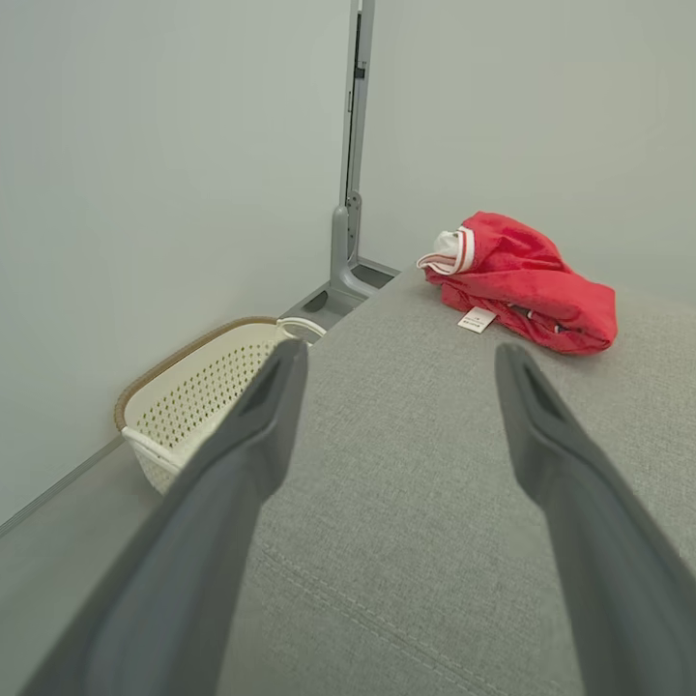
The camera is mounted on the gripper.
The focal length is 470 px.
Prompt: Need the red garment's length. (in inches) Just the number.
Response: 8

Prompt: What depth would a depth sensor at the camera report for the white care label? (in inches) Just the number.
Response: 18

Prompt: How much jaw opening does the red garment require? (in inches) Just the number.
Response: 4

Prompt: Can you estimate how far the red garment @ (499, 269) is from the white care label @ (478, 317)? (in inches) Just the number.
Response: 2

